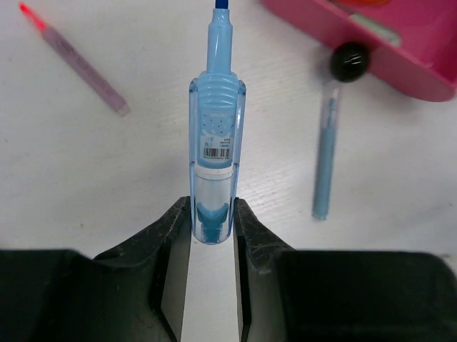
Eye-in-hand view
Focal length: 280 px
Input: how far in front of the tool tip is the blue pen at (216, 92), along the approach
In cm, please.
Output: Around 3.0 cm to go.
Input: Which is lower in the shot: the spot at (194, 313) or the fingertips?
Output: In the shot, the spot at (194, 313) appears lower than the fingertips.
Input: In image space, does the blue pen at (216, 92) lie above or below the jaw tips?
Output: In the photo, the blue pen at (216, 92) is above the jaw tips.
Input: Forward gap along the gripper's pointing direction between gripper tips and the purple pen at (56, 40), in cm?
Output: Around 12.6 cm forward.
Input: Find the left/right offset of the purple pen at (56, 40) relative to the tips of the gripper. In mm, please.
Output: 121 mm left, roughly.
